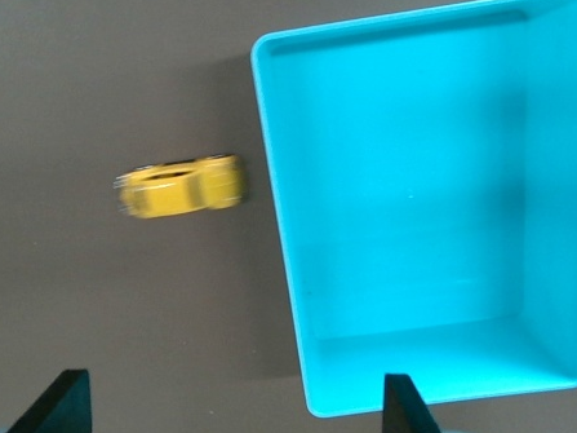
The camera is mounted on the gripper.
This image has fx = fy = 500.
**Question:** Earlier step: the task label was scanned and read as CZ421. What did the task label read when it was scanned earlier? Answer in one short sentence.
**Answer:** The task label read CZ421.

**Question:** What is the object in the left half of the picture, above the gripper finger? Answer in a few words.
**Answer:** A yellow toy car

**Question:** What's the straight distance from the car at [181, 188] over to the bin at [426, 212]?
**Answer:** 23.2 centimeters

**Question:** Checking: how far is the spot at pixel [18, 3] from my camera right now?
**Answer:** 41.1 centimeters

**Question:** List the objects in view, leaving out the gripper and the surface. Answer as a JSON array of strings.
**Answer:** ["yellow toy car", "blue bin"]

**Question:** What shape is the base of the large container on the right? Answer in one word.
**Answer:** Rectangular

